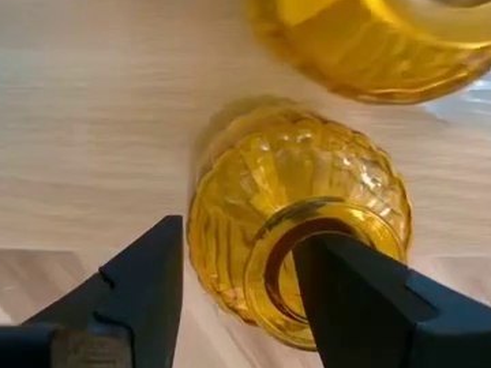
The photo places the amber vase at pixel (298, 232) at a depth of 10.2 centimeters.
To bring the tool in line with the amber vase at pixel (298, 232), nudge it right.
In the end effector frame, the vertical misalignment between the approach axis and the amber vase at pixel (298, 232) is 0.4 centimeters up.
